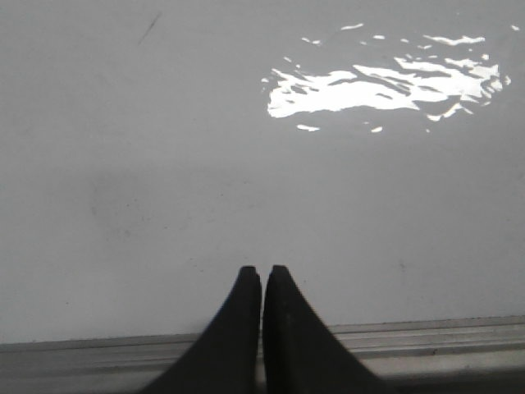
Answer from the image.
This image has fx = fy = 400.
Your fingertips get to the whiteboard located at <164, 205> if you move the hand 4.1 cm left, 0.1 cm up and 6.2 cm forward.
